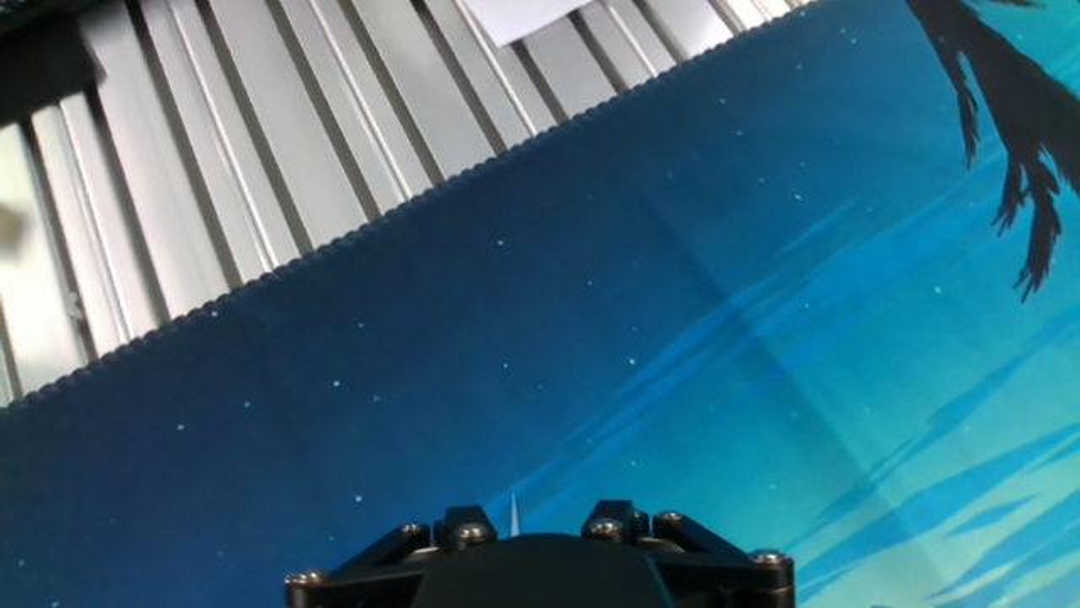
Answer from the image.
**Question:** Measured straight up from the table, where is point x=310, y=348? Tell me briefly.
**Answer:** Point x=310, y=348 is 0.0 cm above the table.

